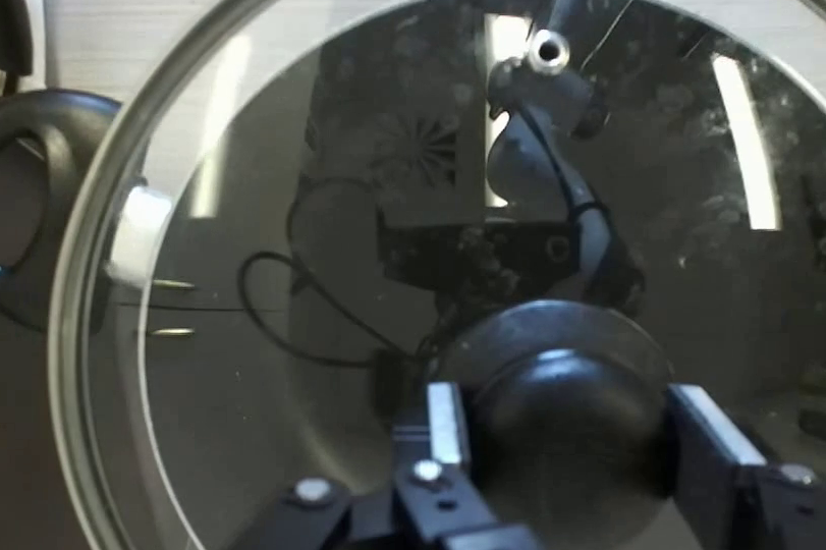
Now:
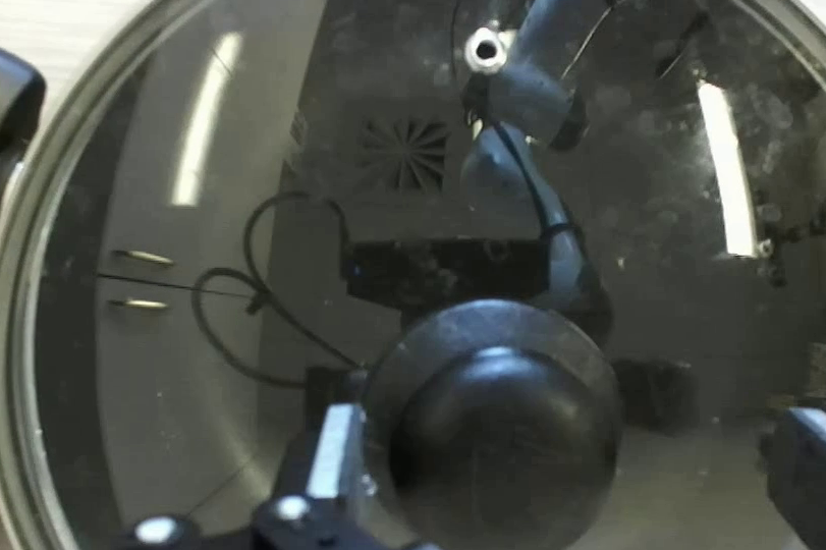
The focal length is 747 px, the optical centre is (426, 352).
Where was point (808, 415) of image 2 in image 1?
moved
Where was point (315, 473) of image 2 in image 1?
moved
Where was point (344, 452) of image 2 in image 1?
moved
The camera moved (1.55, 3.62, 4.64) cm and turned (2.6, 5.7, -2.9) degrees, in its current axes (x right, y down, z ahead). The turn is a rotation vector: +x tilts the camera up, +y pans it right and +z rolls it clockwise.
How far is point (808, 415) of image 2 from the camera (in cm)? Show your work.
Match in image 1: it moved, so can't triangulate
Depth by eye ≈ 14.9 cm
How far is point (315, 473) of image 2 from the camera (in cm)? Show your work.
Match in image 1: it moved, so can't triangulate
Depth by eye ≈ 13.0 cm
